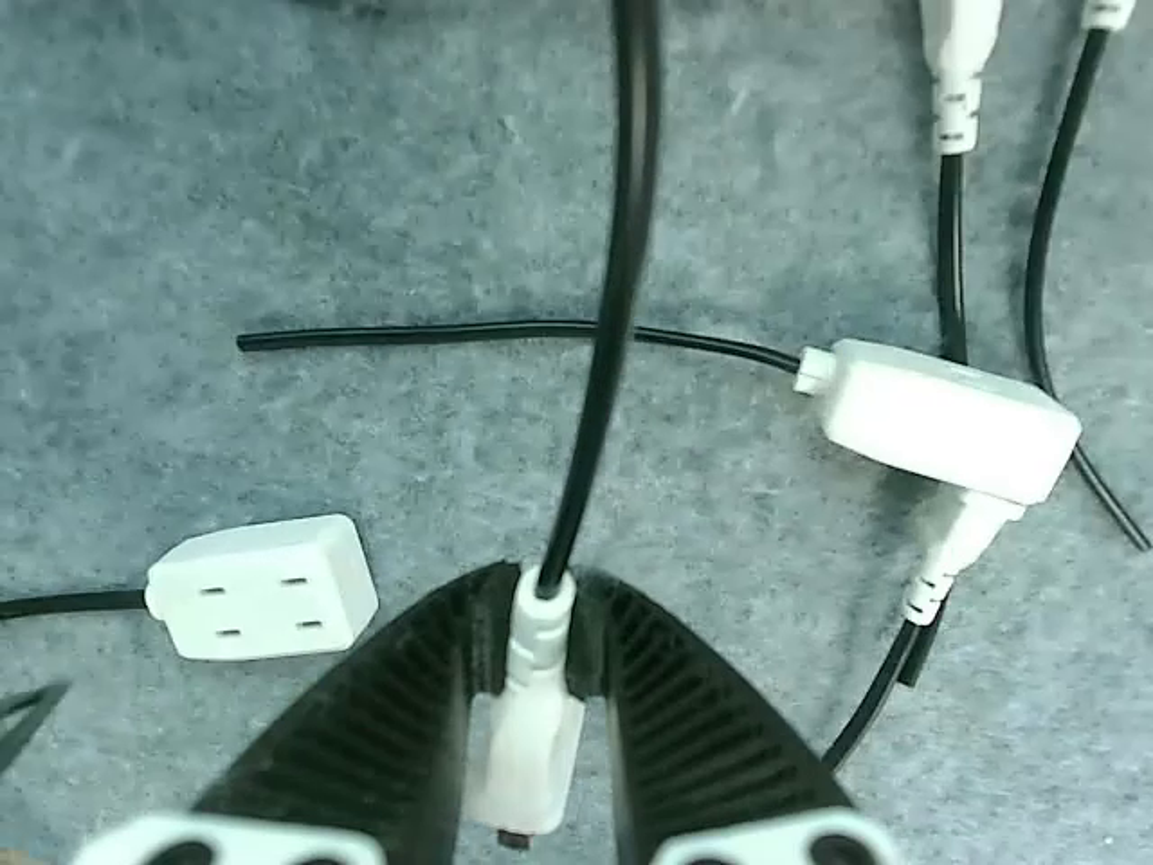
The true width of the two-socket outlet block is 3 centimetres.
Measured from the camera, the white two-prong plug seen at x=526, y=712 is 11 centimetres away.
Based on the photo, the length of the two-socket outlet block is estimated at 5 centimetres.
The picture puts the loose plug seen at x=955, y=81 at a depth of 16 centimetres.
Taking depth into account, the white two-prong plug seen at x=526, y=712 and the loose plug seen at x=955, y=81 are 14 centimetres apart.
